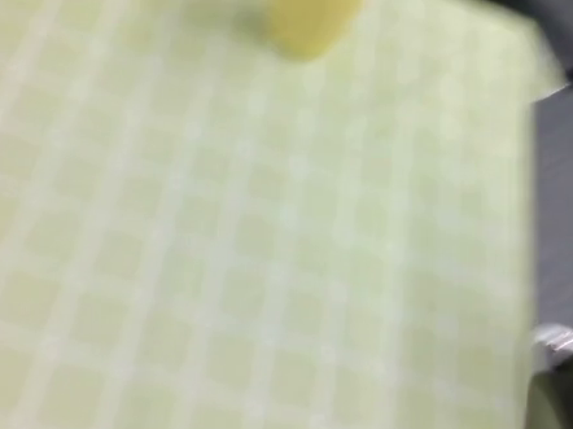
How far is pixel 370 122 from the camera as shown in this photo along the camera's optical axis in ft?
2.158

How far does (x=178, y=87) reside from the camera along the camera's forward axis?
61.3 cm

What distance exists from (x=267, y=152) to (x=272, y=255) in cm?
9.7

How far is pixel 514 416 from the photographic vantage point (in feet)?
1.706

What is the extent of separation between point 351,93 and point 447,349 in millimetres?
245

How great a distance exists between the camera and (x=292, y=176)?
59.2 cm

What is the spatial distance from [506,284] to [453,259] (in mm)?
44

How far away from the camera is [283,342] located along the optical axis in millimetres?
500

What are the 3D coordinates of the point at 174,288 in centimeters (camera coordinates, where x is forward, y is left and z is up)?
(50.1, 7.1, -4.7)

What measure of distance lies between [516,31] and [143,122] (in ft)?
1.425

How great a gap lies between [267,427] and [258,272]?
0.356ft

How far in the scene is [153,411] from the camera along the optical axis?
0.447 meters

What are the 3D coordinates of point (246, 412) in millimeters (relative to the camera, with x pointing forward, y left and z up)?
(463, 23, -117)

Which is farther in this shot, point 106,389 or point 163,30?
point 163,30

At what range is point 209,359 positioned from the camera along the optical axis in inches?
18.78

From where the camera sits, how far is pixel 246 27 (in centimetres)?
68.4

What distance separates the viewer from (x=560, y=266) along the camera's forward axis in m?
1.854

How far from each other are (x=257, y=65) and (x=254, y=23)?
5.3 centimetres

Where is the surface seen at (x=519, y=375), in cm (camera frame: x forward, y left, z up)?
(54.2, -16.0, -11.1)
